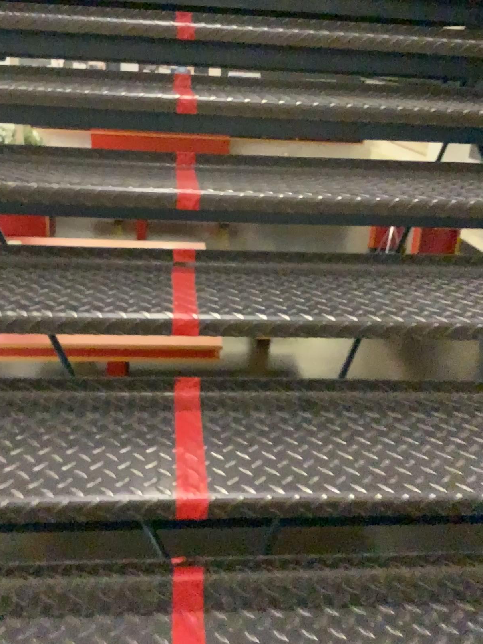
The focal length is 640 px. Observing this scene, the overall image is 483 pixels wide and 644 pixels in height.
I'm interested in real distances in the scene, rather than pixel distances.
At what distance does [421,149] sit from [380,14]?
653 millimetres

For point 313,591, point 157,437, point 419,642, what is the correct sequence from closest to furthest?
point 419,642 → point 313,591 → point 157,437

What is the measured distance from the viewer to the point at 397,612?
1022mm

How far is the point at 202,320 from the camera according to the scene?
3.92ft

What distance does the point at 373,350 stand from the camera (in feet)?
4.27

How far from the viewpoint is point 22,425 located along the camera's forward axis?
3.71 feet

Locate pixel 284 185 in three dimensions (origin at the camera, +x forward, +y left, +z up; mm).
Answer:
(1452, -96, 308)

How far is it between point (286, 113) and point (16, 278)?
2.60 ft

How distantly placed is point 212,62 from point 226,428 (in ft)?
4.03

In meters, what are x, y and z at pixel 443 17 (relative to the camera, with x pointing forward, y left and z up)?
(2.21, -0.69, 1.05)

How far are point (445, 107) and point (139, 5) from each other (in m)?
1.02

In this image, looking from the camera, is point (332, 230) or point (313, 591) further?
point (332, 230)

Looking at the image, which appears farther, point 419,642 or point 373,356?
point 373,356

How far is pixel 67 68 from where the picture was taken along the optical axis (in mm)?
1801

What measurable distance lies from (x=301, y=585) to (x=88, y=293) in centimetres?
66

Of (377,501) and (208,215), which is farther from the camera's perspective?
(208,215)

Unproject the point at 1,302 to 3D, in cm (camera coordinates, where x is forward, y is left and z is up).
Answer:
(120, 45, 4)

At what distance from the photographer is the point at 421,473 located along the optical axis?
108 cm

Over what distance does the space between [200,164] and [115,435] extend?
0.77 metres

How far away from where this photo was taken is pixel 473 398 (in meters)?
1.30

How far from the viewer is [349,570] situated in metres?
1.08

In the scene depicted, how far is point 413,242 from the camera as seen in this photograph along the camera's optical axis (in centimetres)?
157

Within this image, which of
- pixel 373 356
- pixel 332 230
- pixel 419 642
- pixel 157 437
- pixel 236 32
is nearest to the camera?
pixel 419 642
